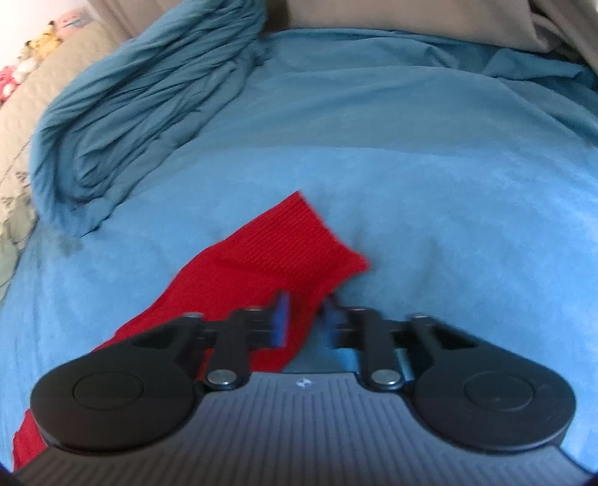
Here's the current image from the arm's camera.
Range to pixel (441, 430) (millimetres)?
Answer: 38
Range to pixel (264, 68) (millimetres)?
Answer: 388
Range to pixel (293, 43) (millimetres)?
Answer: 376
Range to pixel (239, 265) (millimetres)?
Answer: 153
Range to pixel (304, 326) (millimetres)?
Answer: 126
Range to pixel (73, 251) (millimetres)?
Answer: 242
